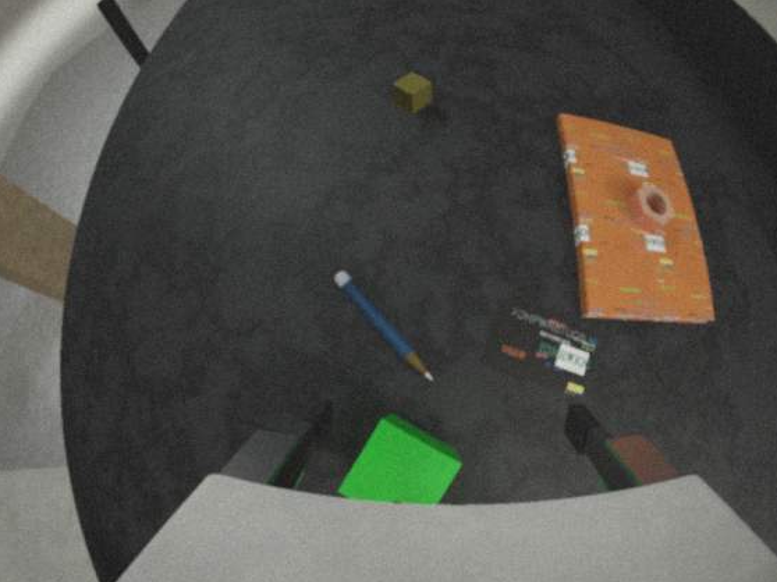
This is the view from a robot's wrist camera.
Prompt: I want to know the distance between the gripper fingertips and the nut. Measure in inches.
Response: 11.0 inches

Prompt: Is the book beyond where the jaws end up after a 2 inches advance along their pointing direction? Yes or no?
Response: yes

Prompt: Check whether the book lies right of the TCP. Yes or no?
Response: yes

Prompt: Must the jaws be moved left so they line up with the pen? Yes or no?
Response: yes

